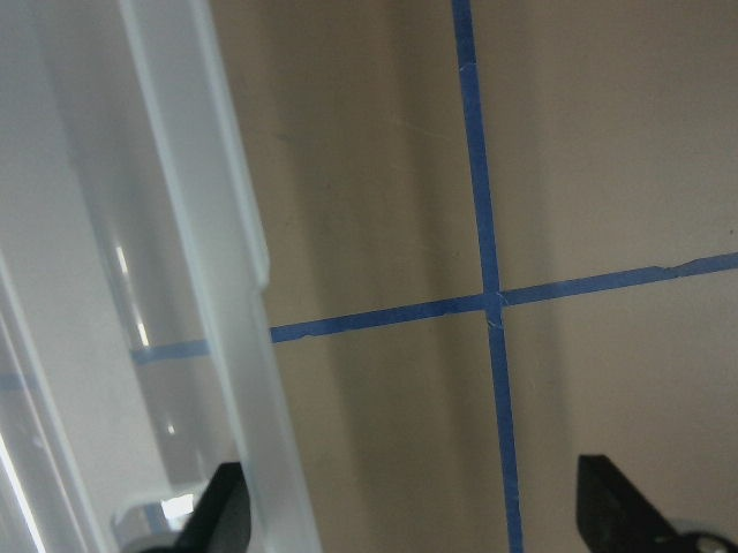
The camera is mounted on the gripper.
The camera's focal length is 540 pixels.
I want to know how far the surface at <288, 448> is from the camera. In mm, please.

Depth: 344 millimeters.

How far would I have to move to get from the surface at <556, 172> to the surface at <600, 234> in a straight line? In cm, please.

I get 4.7 centimeters.

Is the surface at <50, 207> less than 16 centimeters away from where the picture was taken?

no

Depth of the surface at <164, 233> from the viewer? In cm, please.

Its depth is about 30.6 centimeters.

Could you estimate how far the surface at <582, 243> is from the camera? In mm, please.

320 millimeters from the camera.

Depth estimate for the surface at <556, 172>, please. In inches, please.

It's roughly 12.2 inches from the lens.

